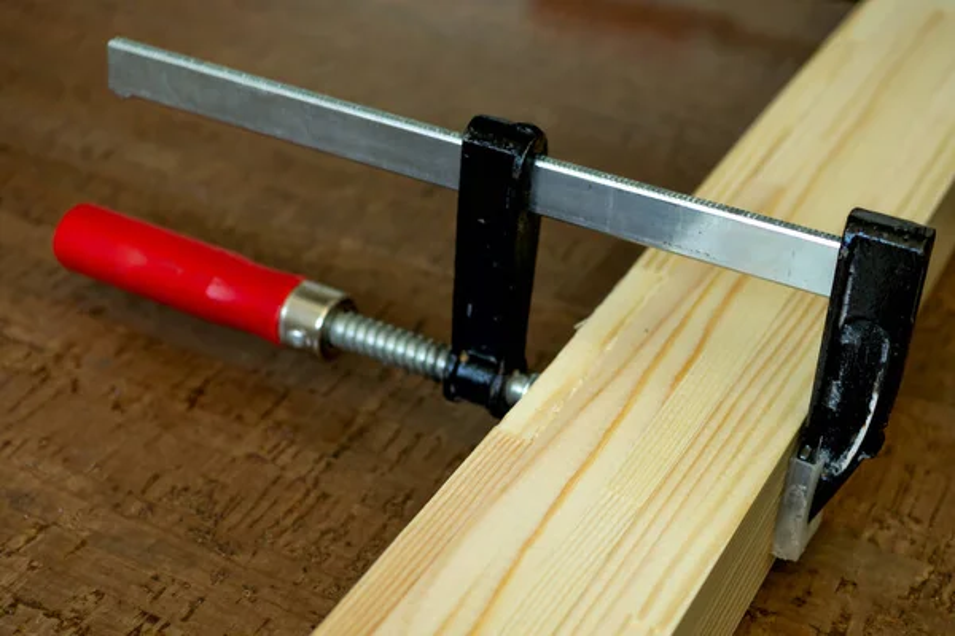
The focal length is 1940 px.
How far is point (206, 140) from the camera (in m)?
0.681
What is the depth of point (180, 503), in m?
0.516
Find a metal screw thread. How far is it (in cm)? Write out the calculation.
Location: (389, 344)
Endpoints: (327, 325), (449, 364)
Size in pixels = √((449 − 327)² + (364 − 325)²) = 128 px
Physical size ≈ 3.6 cm
Distance = focal length × physical size ÷ size in pixels = 1940 × 3.6 ÷ 128 = 54.6 cm
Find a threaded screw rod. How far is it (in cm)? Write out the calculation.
Location: (368, 336)
Endpoints: (282, 307), (524, 390)
Size in pixels = √((524 − 282)² + (390 − 307)²) = 256 px
Physical size ≈ 7.2 cm
Distance = focal length × physical size ÷ size in pixels = 1940 × 7.2 ÷ 256 = 54.6 cm
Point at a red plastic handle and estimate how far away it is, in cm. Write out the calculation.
Location: (174, 271)
Endpoints: (56, 229), (279, 306)
Size in pixels = √((279 − 56)² + (306 − 229)²) = 236 px
Physical size ≈ 6.9 cm
Distance = focal length × physical size ÷ size in pixels = 1940 × 6.9 ÷ 236 = 56.7 cm
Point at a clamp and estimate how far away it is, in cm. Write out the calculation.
Location: (506, 261)
Endpoints: (74, 210), (908, 344)
Size in pixels = √((908 − 74)² + (344 − 210)²) = 845 px
Physical size ≈ 22.2 cm
Distance = focal length × physical size ÷ size in pixels = 1940 × 22.2 ÷ 845 = 51.0 cm
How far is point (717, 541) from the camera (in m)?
0.456
